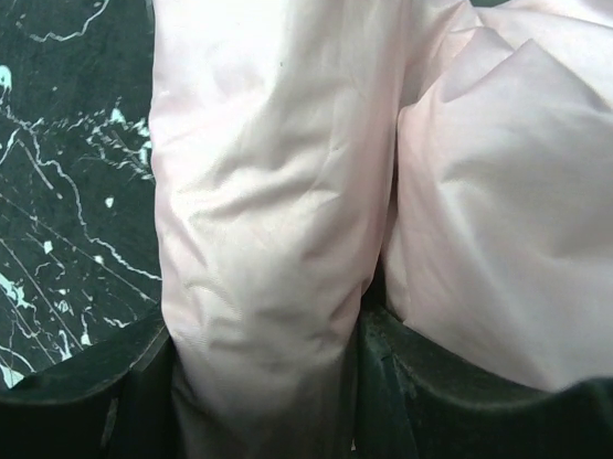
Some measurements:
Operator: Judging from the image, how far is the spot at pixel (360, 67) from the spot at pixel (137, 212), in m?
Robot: 0.137 m.
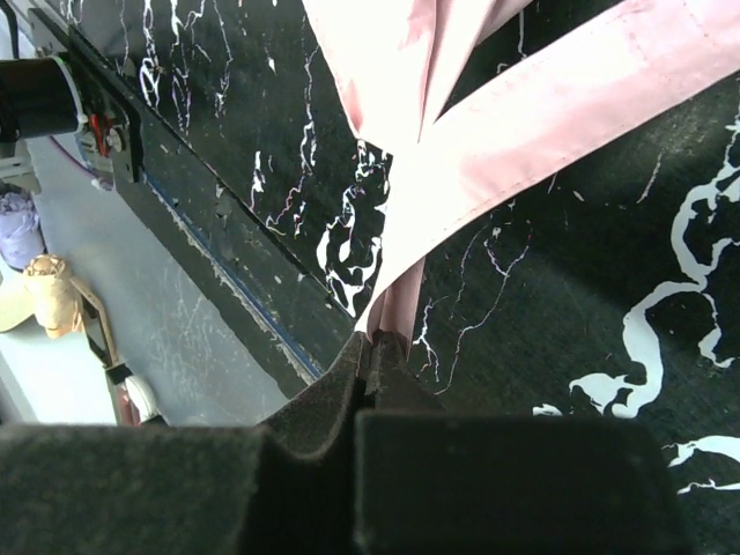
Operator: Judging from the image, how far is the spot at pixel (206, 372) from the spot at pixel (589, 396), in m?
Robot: 0.406 m.
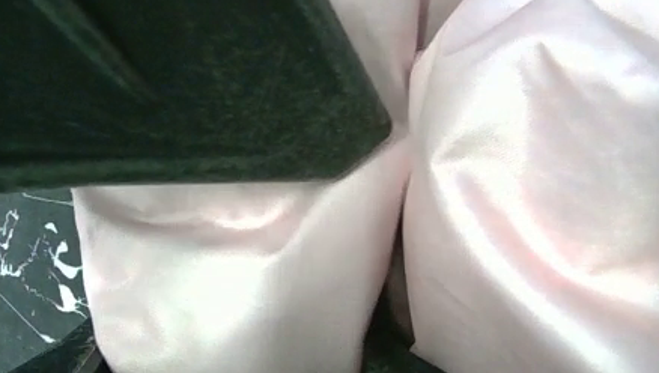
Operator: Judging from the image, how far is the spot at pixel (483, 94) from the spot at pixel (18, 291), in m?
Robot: 0.179 m.
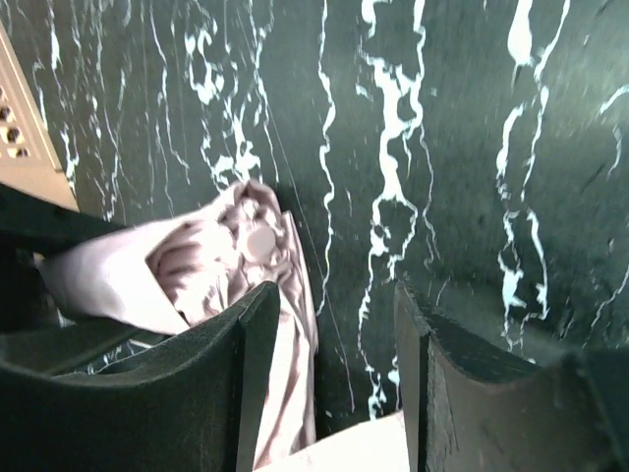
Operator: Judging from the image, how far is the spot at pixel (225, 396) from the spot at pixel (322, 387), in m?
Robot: 0.172 m.
